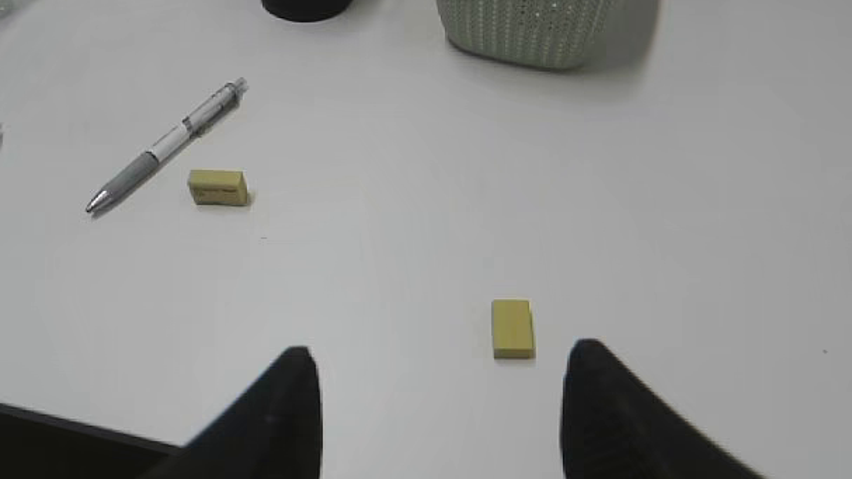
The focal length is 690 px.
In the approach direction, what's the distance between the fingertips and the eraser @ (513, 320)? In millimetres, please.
229 millimetres
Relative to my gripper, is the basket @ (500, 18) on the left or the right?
Right
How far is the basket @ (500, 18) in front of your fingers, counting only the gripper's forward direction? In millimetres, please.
419 millimetres
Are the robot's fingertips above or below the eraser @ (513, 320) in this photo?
Below
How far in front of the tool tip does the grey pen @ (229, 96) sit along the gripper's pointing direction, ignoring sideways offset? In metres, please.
0.396 metres
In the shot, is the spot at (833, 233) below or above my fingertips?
Above
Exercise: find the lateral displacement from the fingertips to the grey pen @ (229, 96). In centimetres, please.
Left 14.5 centimetres
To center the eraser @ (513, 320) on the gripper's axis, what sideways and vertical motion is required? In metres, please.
Right 0.041 metres and down 0.118 metres
